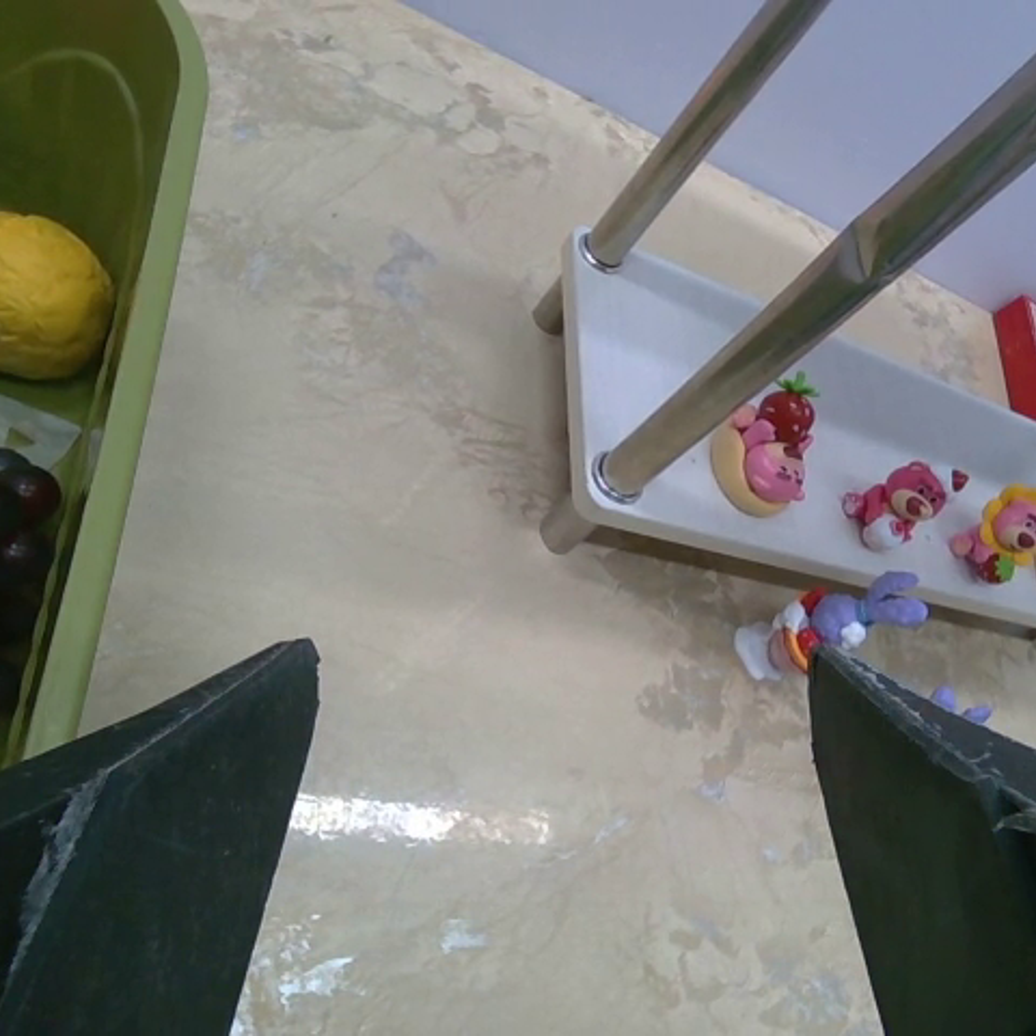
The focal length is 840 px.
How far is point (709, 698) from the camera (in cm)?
48.7
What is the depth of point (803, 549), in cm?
48.8
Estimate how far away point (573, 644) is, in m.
0.454
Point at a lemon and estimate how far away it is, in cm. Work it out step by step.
Position in the image: (29, 292)
Edge pixels: (16, 376), (35, 214)
Size in the image = √((35 − 16)² + (376 − 214)²) = 163 px
Real size ≈ 6.2 cm
Distance from the camera = focal length × real size / size in the image = 840 × 6.2 / 163 = 32.0 cm
